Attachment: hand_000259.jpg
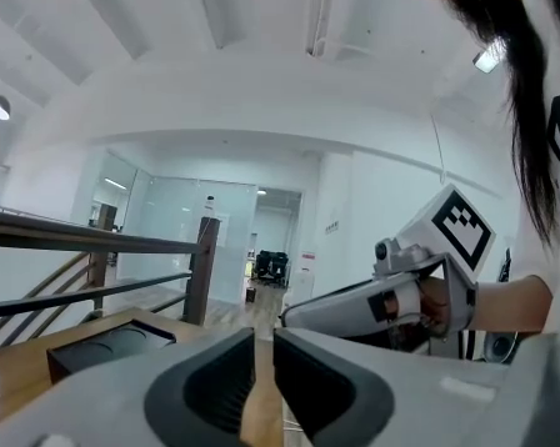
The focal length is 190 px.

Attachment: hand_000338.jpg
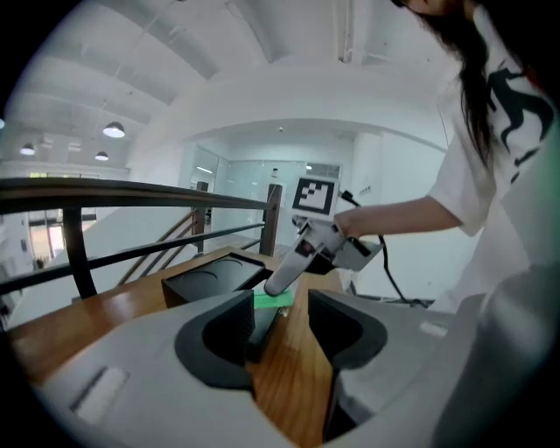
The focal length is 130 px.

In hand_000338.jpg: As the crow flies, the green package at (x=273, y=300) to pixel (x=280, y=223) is 11.0 ft.
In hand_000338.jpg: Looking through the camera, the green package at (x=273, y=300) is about 0.6 ft away.
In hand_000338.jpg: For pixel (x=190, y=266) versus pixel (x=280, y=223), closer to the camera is pixel (x=190, y=266).
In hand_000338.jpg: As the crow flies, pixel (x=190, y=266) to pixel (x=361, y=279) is 5.7 ft.
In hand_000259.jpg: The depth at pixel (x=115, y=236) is 1.8 ft.
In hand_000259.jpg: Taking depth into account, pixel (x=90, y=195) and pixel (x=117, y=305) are 5.8 ft apart.
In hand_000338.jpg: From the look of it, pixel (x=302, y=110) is 4.4 ft from the camera.
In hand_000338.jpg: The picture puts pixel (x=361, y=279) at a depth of 4.7 ft.
